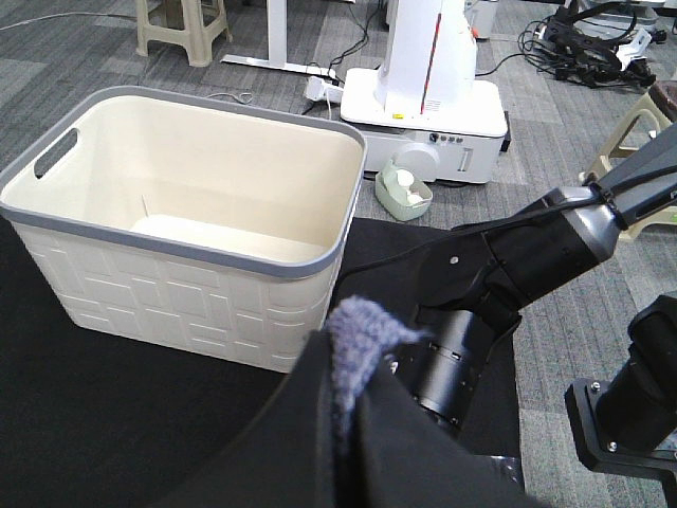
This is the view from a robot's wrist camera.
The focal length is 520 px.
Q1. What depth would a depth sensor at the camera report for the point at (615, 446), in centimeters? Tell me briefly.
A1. Roughly 52.2 centimetres.

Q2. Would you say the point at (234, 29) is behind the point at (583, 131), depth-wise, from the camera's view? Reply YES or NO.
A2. YES

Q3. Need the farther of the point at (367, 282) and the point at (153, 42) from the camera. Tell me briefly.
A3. The point at (153, 42) is the more distant one.

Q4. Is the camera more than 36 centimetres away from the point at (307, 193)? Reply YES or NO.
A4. YES

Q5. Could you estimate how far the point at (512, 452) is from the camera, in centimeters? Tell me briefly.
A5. I'd say 57.3 centimetres.

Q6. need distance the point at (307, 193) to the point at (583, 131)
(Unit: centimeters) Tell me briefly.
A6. That's roughly 204.7 centimetres.

